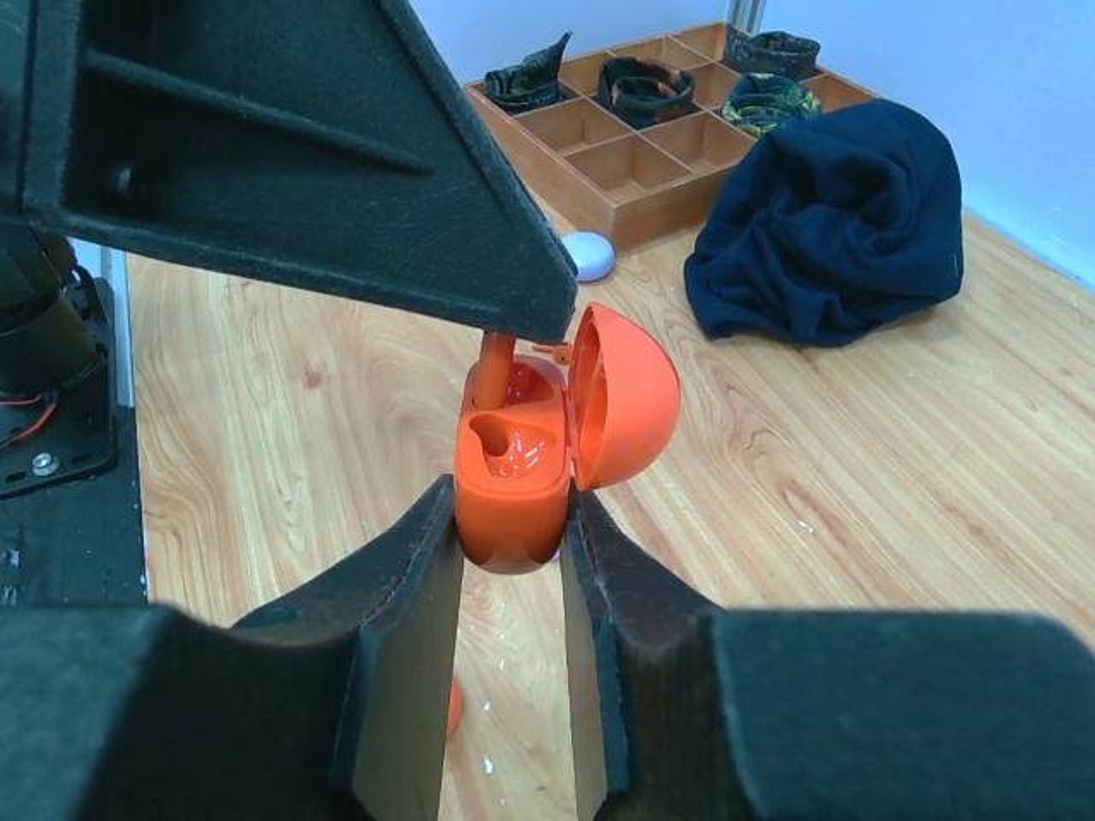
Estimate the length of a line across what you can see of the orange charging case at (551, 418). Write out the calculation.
Physical span ≈ 4.5 cm
Edges: (455, 512), (643, 330)
Span in the image = √((643 - 455)² + (512 - 330)²) = 262 px
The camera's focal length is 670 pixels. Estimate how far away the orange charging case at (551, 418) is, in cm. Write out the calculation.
Distance = focal length · physical span / span in the image = 670 · 4.5 / 262 = 11.5 cm
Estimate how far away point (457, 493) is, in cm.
11.5
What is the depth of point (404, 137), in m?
0.11
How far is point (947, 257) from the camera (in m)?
0.46
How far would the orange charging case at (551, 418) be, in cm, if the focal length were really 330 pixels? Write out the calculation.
Distance = focal length · physical span / span in the image = 330 · 4.5 / 262 = 5.7 cm
